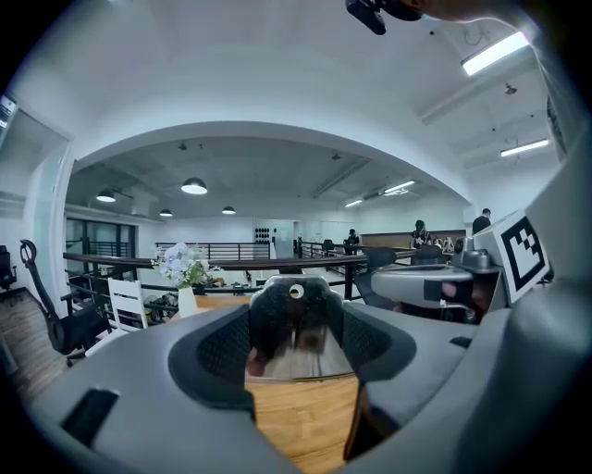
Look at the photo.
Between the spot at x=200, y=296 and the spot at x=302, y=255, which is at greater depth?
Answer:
the spot at x=302, y=255
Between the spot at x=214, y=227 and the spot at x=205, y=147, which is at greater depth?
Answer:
the spot at x=214, y=227
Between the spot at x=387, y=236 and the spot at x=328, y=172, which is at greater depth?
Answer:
the spot at x=387, y=236
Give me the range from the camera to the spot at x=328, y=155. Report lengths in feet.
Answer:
about 12.0 ft
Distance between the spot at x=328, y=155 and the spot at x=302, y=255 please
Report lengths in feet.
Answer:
about 15.4 ft
